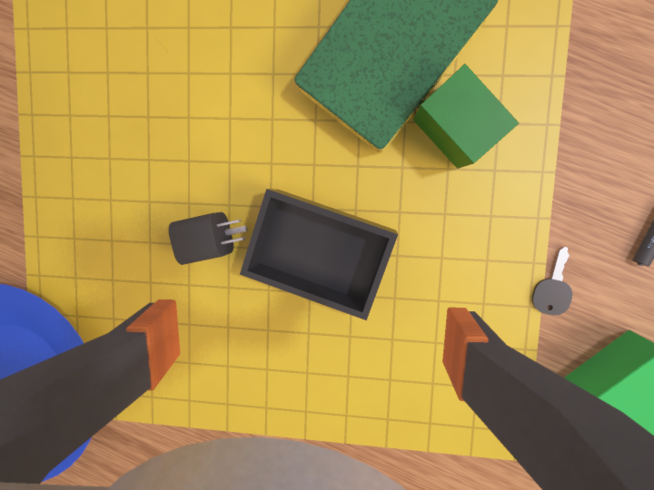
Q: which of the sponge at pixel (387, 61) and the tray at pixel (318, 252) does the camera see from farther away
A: The more distant is the tray.
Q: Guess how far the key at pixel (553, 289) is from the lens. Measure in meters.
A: The depth is 0.30 meters.
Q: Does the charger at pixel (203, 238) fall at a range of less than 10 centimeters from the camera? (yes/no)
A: No.
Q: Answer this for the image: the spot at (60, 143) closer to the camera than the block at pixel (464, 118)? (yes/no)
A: No.
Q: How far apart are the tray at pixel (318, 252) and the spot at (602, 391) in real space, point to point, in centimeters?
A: They're about 21 centimeters apart.
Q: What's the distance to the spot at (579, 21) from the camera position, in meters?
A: 0.28 meters, roughly.
